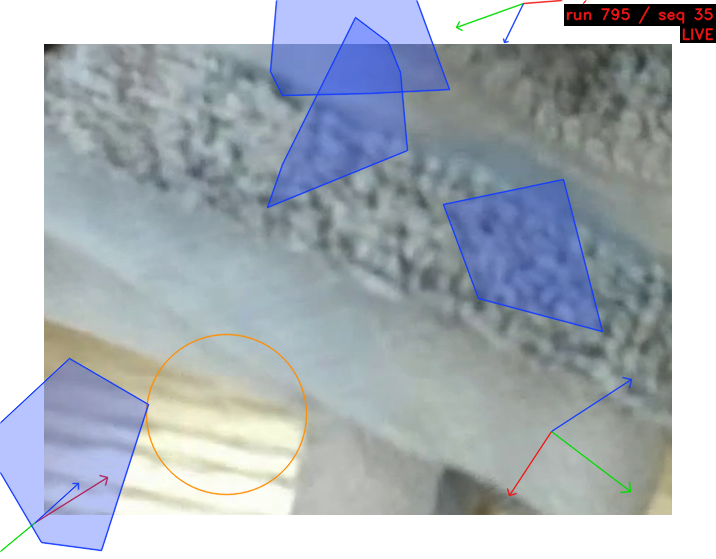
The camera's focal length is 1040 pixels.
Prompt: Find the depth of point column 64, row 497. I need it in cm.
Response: around 17.0 cm

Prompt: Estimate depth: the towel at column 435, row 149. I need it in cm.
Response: around 13.1 cm

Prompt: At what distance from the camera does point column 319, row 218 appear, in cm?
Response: around 13.6 cm

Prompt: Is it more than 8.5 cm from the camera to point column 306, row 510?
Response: yes

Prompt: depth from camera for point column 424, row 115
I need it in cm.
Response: around 13.1 cm

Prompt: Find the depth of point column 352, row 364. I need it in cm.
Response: around 13.6 cm

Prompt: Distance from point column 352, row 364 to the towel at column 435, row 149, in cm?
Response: around 3.0 cm

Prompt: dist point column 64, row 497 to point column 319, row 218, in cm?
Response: around 6.6 cm

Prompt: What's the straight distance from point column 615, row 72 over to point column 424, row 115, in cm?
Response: around 2.5 cm

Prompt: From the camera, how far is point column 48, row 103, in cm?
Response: around 15.0 cm

